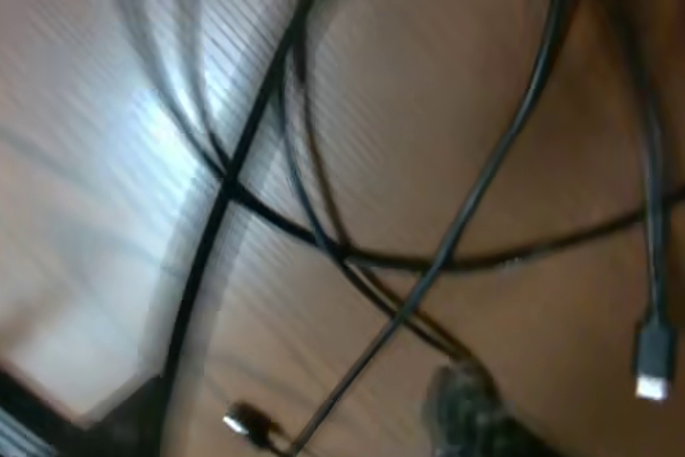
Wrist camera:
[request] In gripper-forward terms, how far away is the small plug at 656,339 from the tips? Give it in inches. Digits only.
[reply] 3.1
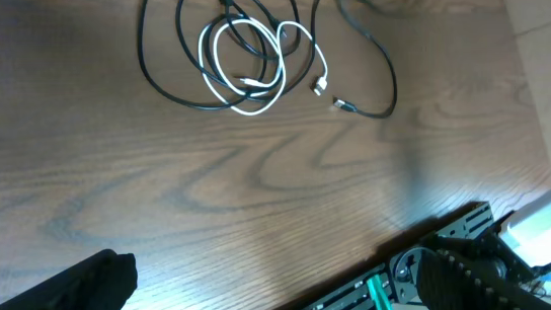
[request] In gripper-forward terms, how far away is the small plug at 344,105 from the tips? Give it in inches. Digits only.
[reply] 16.2
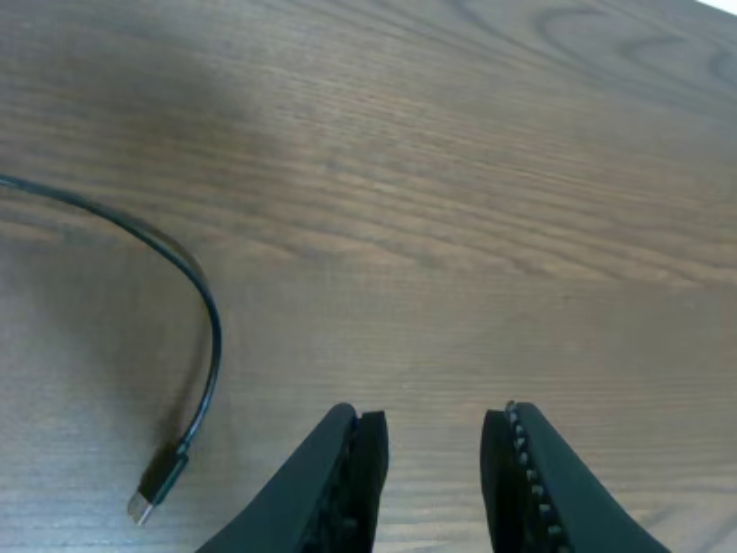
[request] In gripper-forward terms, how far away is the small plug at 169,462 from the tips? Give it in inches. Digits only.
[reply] 6.1
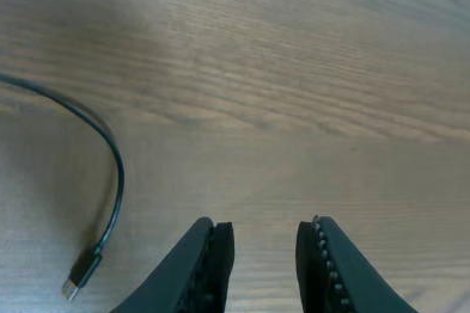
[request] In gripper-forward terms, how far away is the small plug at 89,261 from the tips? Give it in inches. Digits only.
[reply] 6.1
